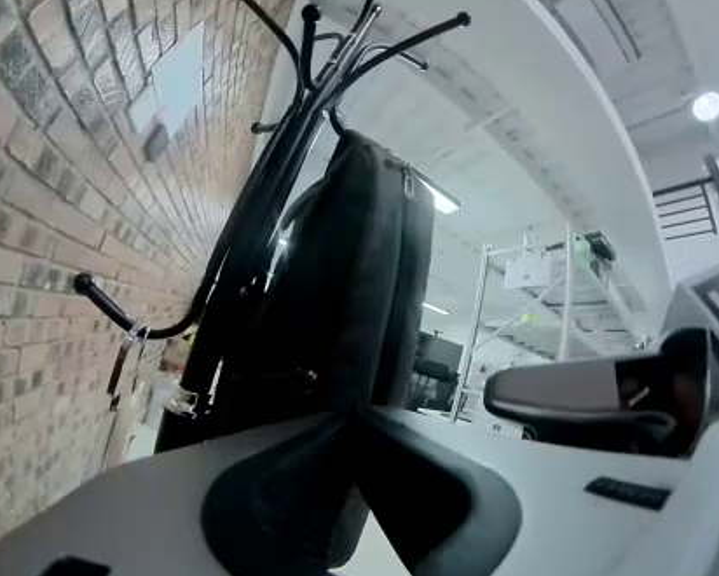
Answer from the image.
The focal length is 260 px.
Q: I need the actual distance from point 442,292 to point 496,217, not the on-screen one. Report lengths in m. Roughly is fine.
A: 2.0 m
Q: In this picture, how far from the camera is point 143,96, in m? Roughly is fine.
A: 0.4 m
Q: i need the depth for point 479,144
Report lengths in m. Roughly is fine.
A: 1.9 m
